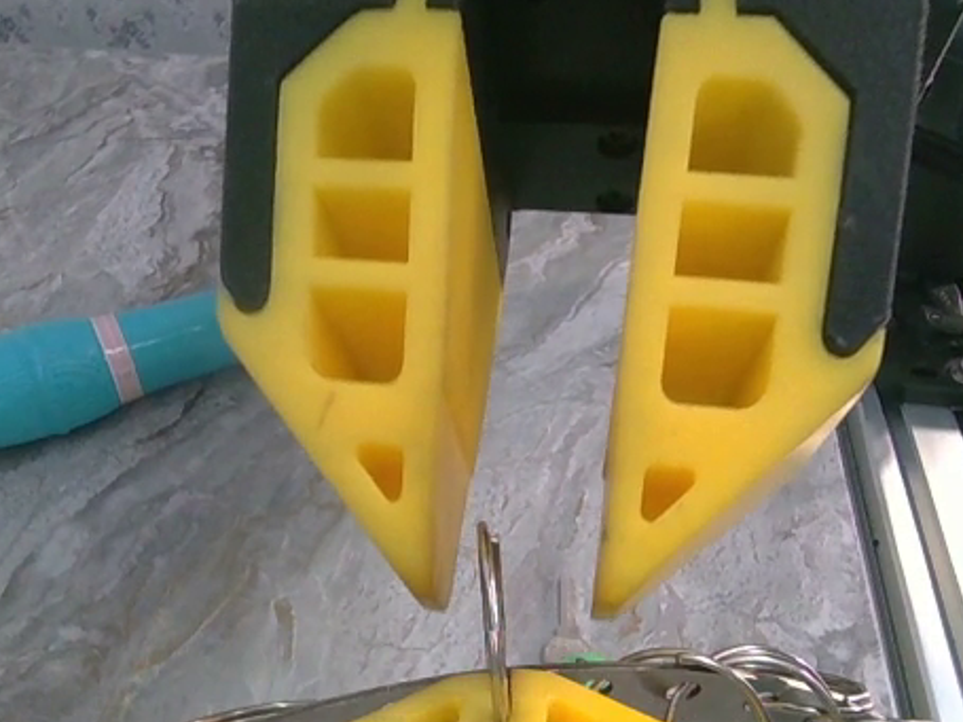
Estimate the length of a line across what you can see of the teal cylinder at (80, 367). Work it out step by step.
Real size ≈ 4.1 cm
Opposite edges: (67, 321), (95, 420)
Size in the image = √((95 - 67)² + (420 - 321)²) = 103 px
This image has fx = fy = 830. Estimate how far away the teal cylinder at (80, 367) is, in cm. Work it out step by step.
Depth = focal length · real size / size in the image = 830 · 4.1 / 103 = 33.0 cm
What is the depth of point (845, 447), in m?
0.340
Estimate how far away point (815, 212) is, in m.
0.083
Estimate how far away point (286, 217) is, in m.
0.089
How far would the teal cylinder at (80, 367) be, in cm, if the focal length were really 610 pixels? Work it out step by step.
Depth = focal length · real size / size in the image = 610 · 4.1 / 103 = 24.3 cm
